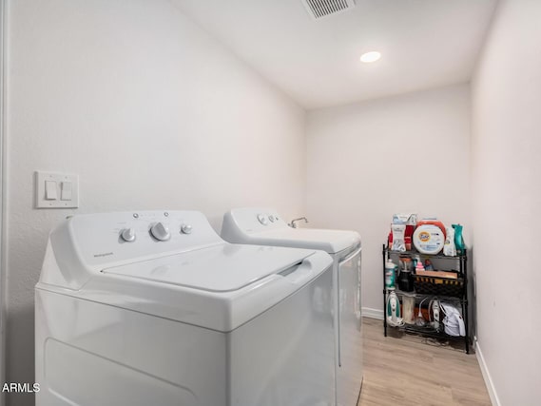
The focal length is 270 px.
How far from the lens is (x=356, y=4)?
1.45 meters

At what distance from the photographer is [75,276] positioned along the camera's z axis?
0.76 metres

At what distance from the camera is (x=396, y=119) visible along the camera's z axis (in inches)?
104

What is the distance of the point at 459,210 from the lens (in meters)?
2.39

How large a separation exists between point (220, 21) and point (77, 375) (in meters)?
1.76

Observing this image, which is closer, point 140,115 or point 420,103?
point 140,115

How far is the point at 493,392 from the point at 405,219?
130cm

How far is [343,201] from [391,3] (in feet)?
5.82

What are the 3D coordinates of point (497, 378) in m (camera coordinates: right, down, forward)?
(1.23, 0.95, 1.44)

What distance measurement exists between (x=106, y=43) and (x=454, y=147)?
8.71 feet

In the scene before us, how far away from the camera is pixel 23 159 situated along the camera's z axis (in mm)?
928

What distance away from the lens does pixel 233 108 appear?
192 cm

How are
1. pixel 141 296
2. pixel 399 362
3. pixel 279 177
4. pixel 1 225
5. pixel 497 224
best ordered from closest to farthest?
1. pixel 141 296
2. pixel 1 225
3. pixel 497 224
4. pixel 399 362
5. pixel 279 177

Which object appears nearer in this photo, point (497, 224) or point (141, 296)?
point (141, 296)

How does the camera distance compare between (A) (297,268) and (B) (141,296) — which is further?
(A) (297,268)

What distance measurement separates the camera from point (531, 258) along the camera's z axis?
3.20 ft

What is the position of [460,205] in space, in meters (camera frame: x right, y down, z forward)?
(1.69, 0.02, 2.38)

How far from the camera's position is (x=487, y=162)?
65.3 inches

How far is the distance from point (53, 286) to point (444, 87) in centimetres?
304

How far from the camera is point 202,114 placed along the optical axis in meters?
1.66

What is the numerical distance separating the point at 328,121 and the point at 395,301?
191cm

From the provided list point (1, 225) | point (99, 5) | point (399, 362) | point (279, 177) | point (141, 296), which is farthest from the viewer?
point (279, 177)

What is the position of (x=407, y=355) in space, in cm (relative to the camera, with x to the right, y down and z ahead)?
(104, 115, 203)
